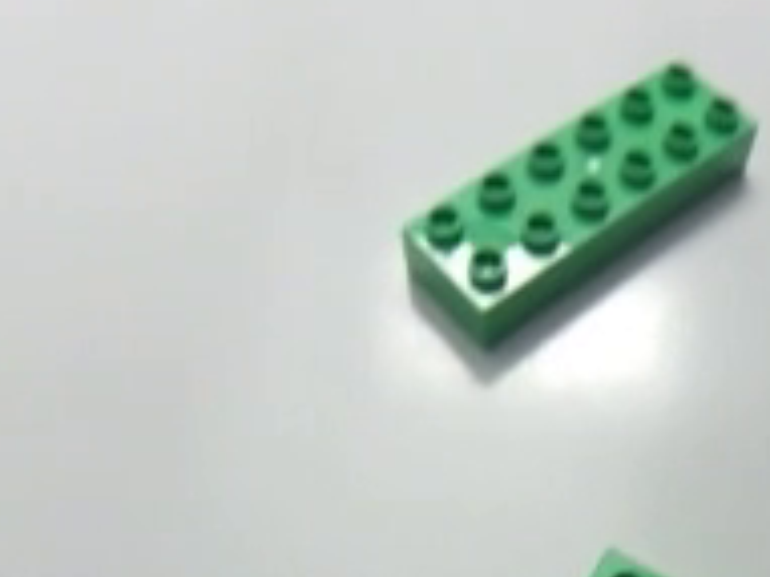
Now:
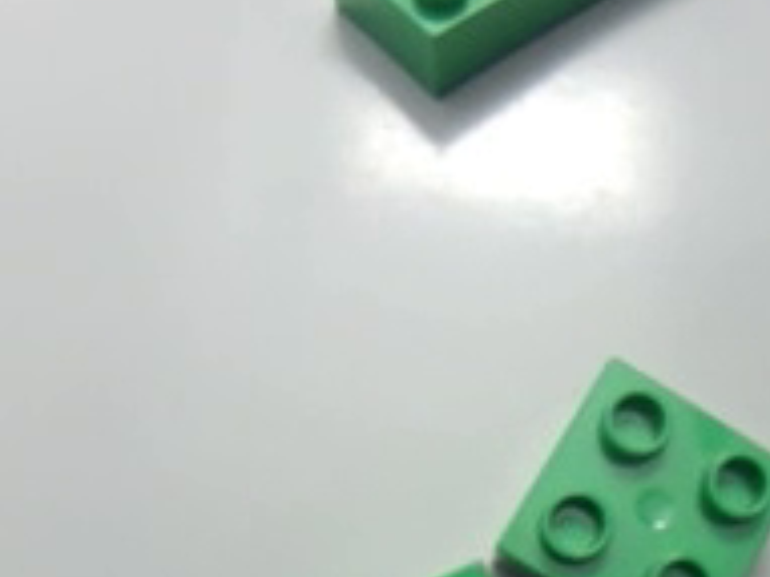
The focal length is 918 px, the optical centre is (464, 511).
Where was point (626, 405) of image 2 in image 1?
out of view
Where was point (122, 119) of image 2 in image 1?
[248, 354]
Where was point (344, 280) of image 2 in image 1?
[420, 487]
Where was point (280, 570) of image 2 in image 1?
out of view
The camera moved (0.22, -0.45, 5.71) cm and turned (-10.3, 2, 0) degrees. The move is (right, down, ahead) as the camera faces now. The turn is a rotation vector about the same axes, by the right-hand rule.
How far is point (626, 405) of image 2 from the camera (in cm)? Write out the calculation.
Same point in image 1: out of view, so can't triangulate
Depth ≈ 12.1 cm
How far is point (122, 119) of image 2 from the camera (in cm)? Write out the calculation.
Same point in image 1: (248, 354)
Lens distortion: too large to triangulate
Depth ≈ 15.1 cm
